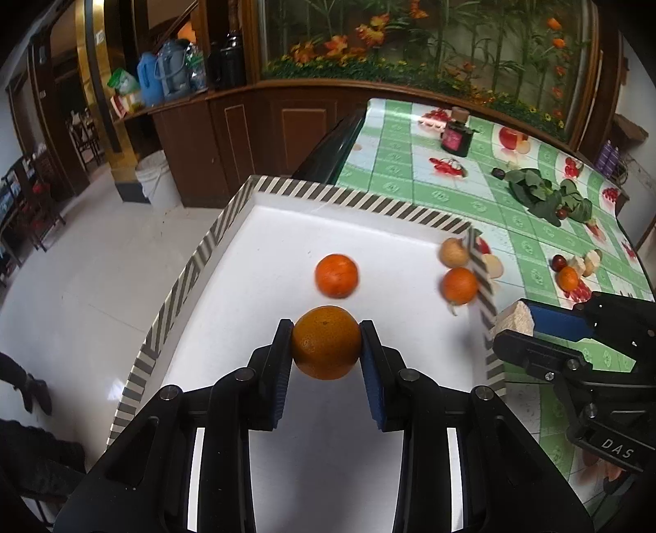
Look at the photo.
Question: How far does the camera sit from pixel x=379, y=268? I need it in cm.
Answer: Approximately 21.4 cm

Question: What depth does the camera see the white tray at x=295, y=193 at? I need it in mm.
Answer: Approximately 233 mm

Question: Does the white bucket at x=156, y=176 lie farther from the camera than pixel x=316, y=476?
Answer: Yes

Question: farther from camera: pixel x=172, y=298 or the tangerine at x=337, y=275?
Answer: The tangerine at x=337, y=275

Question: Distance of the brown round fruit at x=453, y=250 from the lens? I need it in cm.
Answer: Approximately 20.8 cm

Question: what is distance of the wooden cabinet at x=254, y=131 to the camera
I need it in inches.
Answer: Approximately 47.0 in

